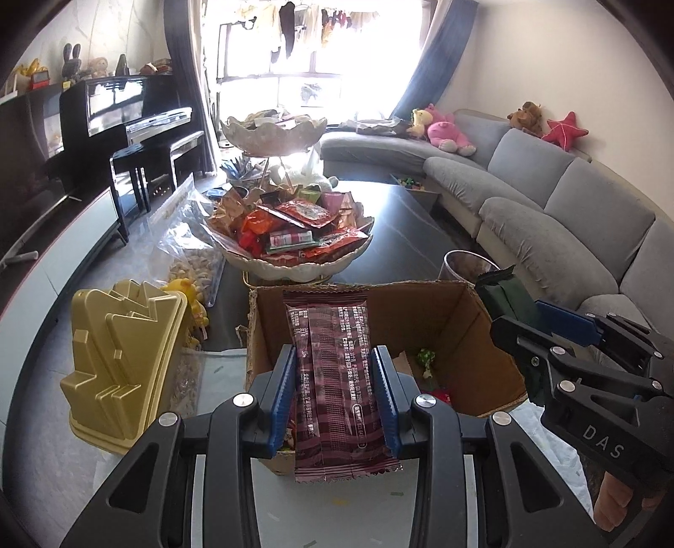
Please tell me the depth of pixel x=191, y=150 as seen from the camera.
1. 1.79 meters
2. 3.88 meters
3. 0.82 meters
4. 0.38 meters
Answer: 1
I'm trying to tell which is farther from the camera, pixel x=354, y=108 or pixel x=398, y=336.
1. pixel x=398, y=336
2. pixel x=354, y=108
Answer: 2
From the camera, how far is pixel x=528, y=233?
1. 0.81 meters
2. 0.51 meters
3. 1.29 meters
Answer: 1
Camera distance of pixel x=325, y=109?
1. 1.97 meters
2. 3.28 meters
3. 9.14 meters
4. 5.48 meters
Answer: 2
